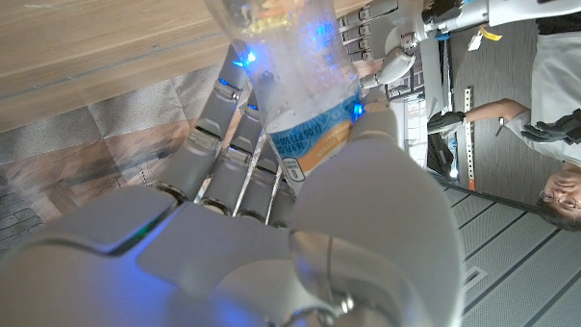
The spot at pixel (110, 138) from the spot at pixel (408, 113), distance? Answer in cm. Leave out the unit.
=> 116.1
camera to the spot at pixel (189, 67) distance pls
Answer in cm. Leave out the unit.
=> 58.8
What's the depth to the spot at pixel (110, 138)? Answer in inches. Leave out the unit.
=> 23.6
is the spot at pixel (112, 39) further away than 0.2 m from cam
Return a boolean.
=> true
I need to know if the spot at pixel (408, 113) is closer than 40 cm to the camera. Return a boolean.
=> false
